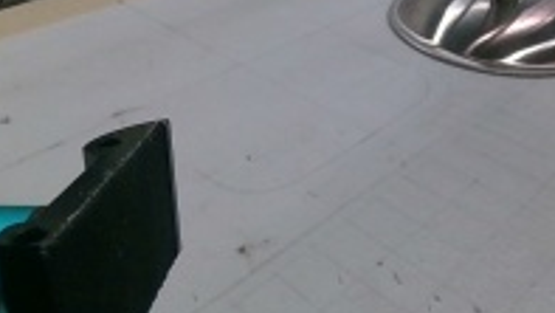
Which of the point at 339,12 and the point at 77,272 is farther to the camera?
the point at 339,12

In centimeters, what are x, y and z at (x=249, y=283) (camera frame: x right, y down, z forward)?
(-0.9, 4.6, 22.7)

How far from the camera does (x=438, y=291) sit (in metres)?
0.220

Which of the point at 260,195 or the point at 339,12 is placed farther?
the point at 339,12

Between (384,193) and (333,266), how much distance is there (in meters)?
0.050

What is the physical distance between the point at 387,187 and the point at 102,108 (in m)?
0.157

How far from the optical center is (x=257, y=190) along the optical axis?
271 mm

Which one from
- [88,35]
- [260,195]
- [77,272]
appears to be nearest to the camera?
[77,272]

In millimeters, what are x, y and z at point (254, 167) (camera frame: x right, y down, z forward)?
(-9, 5, 285)

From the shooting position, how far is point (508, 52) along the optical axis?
14.23 inches

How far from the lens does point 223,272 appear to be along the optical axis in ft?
0.762

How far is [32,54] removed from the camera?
1.258ft

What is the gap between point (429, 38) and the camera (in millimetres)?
381

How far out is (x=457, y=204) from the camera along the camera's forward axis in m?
0.259

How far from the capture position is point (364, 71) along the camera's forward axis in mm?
359

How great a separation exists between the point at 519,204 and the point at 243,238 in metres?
0.119

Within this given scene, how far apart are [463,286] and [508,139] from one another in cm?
10.7

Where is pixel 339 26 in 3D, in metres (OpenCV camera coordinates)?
(0.043, -0.088, 0.412)

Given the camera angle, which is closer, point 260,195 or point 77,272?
point 77,272

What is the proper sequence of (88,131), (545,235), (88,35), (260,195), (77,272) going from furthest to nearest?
(88,35)
(88,131)
(260,195)
(545,235)
(77,272)

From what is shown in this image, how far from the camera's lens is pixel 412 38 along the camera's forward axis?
0.385 metres

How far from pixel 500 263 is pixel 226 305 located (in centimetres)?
10.4

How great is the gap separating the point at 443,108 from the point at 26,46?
258mm
